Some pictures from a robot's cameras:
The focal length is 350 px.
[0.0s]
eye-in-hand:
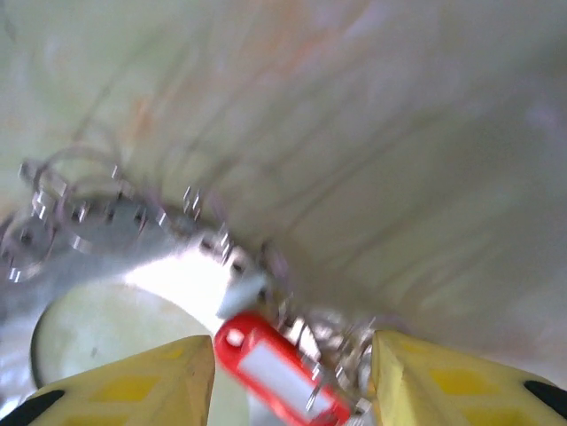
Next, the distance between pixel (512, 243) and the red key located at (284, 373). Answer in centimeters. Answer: 7.5
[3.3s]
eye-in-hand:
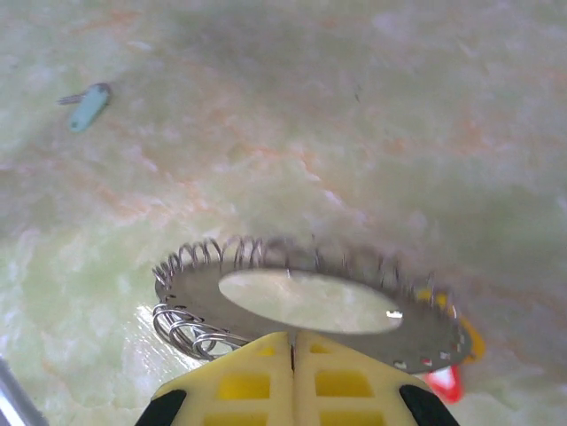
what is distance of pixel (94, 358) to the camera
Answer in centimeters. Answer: 25.3
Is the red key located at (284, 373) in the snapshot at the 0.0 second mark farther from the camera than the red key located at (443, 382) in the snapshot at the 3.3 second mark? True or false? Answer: false
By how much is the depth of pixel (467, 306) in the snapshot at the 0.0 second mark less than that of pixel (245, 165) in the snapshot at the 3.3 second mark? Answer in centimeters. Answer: 17.1
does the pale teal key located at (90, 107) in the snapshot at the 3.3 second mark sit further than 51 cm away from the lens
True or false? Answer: false
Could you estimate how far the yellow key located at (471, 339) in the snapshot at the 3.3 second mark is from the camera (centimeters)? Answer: 20.6
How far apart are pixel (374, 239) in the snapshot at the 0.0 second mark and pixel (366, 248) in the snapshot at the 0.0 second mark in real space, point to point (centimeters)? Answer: 0.3
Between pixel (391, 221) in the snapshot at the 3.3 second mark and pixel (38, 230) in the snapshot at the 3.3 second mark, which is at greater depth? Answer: pixel (38, 230) in the snapshot at the 3.3 second mark
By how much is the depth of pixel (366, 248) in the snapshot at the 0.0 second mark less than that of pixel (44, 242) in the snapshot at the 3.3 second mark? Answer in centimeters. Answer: 19.0
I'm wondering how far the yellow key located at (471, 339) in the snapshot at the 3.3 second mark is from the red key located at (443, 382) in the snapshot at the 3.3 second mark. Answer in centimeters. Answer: 3.1
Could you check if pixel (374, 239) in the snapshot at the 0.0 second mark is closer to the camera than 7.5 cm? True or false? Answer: false
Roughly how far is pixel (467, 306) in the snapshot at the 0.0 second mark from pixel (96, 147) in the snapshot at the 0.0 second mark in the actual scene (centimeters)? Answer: 12.0
